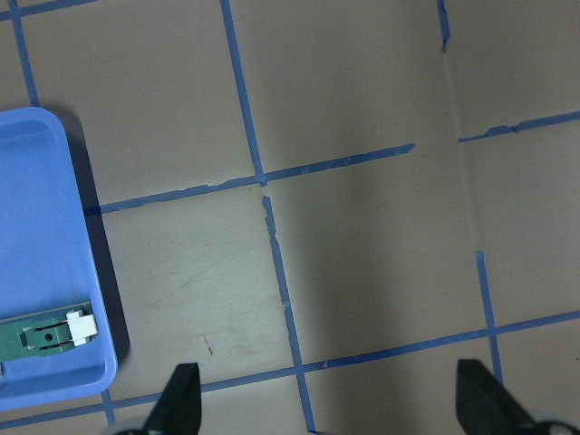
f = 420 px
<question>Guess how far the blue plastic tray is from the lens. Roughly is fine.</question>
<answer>497 mm</answer>
